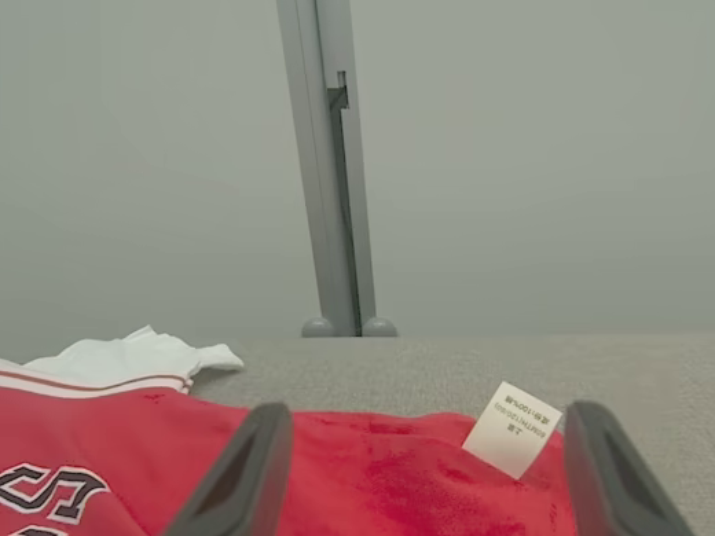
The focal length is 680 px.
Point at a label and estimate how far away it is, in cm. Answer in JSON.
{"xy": [509, 433], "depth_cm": 24.7}
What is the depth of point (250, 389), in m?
0.37
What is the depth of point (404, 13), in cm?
63.4
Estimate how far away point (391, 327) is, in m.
0.77
